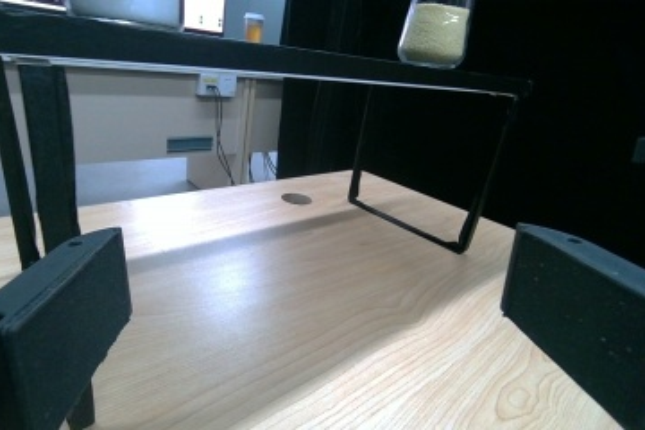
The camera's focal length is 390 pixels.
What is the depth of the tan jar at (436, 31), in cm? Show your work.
True size: about 6.6 cm
Edge pixels: (403, 28), (466, 35)
Size in the image = sqrt((466 - 403)^2 + (35 - 28)^2) = 63 px
Distance = focal length * true size / size in the image = 390 * 6.6 / 63 = 40.9 cm
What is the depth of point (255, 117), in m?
2.036
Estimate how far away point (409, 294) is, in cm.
49.2
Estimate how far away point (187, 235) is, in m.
0.575
